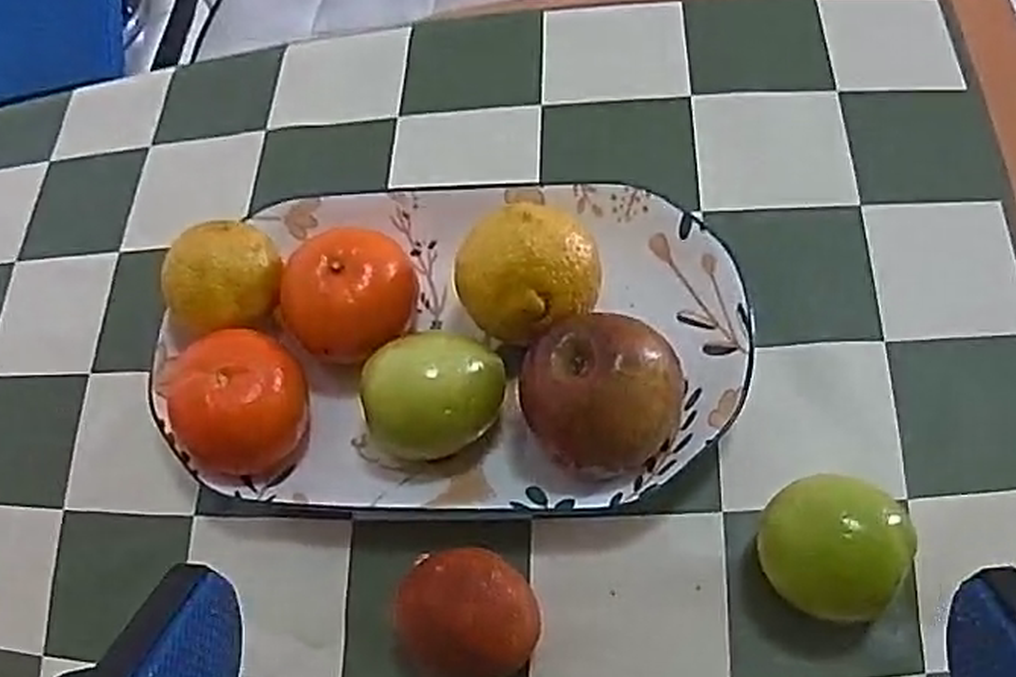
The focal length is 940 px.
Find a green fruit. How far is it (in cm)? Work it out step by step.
Pixel: (837, 542)
Edges: (802, 611), (866, 482)
Size in pixels = sqrt((866 - 802)**2 + (611 - 482)**2) = 144 px
Actual size ~ 5.3 cm
Depth = focal length * actual size / size in pixels = 940 * 5.3 / 144 = 34.6 cm
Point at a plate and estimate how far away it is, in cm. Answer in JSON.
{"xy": [668, 267], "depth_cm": 41.6}
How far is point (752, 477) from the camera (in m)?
0.38
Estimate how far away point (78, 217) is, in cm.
48.7
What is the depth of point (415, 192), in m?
0.43
